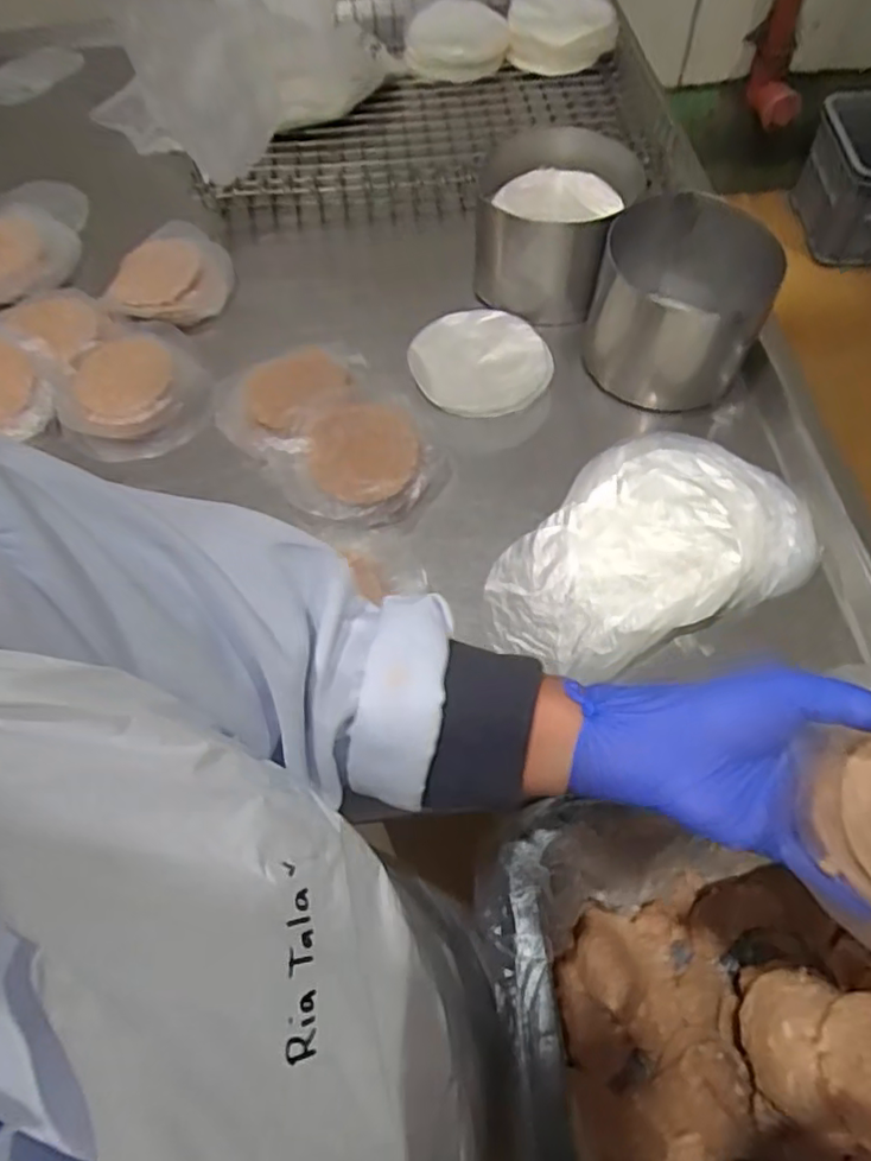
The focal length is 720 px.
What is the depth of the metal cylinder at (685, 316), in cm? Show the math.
Edge pixels: (718, 197), (634, 407)
Physical size ≈ 19.5 cm
Size in the image = √((718 - 634)² + (407 - 197)²) = 226 px
Distance = focal length · physical size / size in the image = 720 · 19.5 / 226 = 62.1 cm
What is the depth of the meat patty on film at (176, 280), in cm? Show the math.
Edge pixels: (105, 290), (233, 290)
Physical size ≈ 12.2 cm
Size in the image = 233 - 105 = 128 px
Distance = focal length · physical size / size in the image = 720 · 12.2 / 128 = 68.6 cm
